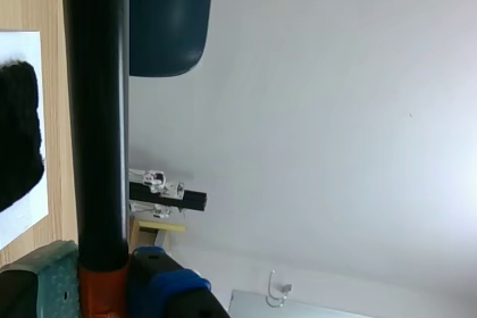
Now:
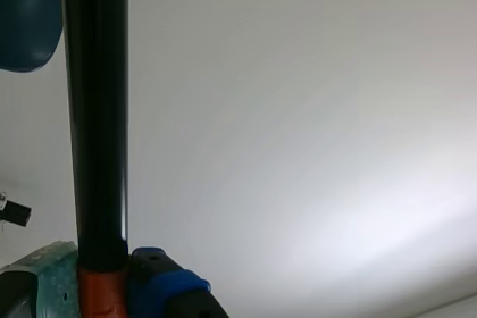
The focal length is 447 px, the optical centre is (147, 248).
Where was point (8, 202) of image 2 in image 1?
[185, 191]
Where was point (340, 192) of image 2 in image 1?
out of view
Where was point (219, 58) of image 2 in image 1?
[365, 3]
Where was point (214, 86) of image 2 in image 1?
[365, 33]
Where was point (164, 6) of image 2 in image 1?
out of view
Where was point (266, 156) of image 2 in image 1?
[441, 88]
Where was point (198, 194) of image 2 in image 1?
[369, 147]
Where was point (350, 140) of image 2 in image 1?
out of view
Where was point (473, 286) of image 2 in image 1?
out of view
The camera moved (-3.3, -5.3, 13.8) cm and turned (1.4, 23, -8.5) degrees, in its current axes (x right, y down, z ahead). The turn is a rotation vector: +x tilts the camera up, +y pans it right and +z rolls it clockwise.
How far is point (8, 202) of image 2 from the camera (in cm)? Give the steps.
In image 1: (185, 191)
Lens distortion: small
Corrected for the turn = (185, 191) rotated by (-1.4, -23, 8.5) degrees = (9, 193)
Shift in y = 193 - 202 = -9 px, too small to triangulate
Depth ≈ 174.9 cm
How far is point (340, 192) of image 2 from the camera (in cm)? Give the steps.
In image 1: out of view, so can't triangulate
Depth ≈ 149.9 cm
